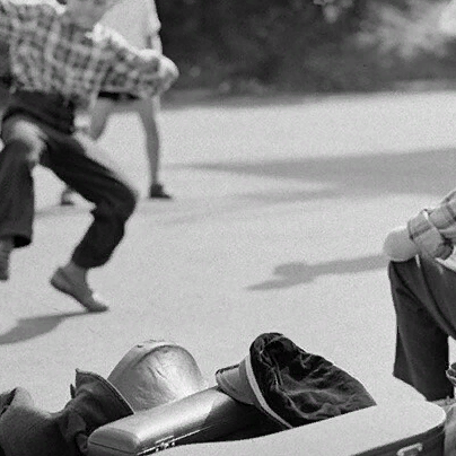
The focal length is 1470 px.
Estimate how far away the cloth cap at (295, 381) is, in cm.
363.5
